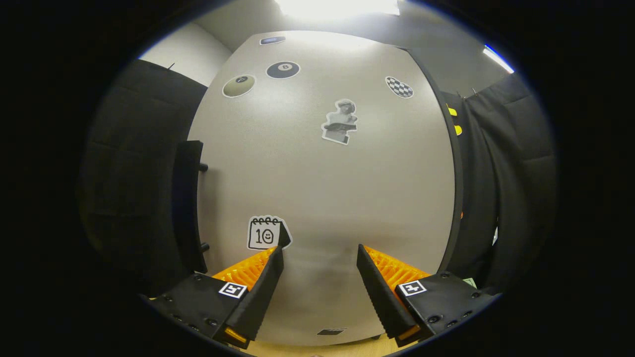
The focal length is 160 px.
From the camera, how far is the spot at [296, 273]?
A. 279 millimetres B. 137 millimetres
B.
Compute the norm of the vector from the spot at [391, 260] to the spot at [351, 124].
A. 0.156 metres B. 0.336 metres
A.
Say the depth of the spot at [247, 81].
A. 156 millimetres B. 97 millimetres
A.
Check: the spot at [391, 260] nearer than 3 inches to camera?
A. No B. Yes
A.
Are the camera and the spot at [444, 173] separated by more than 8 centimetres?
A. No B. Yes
B.
